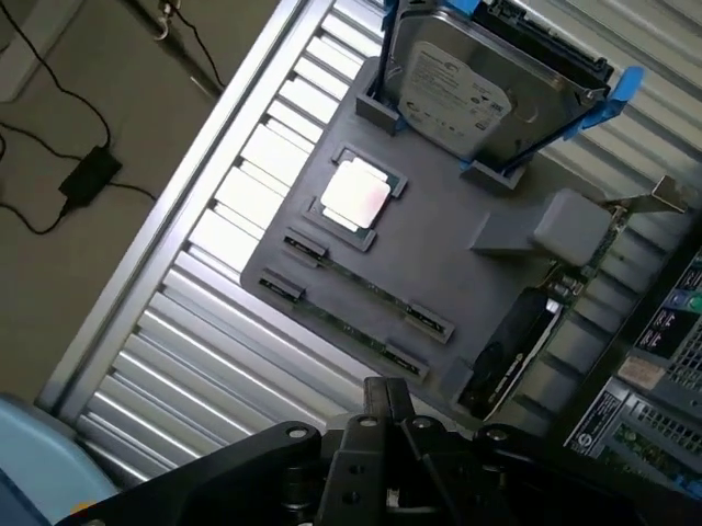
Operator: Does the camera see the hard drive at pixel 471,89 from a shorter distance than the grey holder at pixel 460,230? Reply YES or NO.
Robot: YES
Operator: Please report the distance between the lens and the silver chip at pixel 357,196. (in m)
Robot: 0.320 metres
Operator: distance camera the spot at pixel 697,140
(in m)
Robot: 0.337 metres
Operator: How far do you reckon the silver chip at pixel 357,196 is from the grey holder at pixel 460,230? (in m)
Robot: 0.084 metres
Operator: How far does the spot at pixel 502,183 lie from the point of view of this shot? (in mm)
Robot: 295 millimetres
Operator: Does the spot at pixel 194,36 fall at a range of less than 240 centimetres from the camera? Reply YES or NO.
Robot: YES
